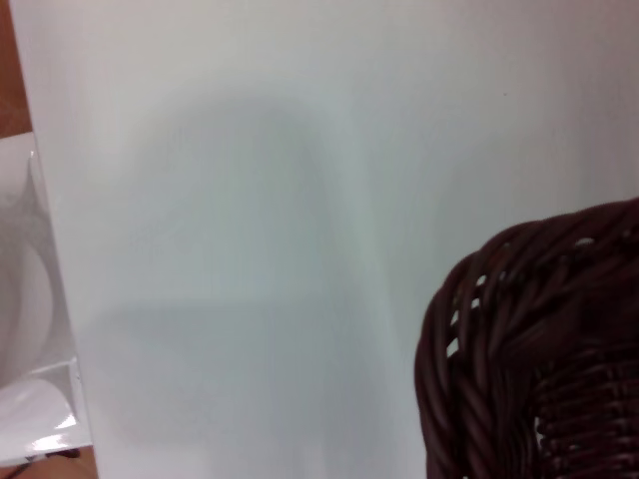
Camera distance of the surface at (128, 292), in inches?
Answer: 8.8 in.
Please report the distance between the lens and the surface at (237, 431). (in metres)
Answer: 0.220 m.
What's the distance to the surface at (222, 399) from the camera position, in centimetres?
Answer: 22.1 cm.
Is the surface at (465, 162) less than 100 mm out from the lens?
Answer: No.
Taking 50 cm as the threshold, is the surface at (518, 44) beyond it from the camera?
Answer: No.
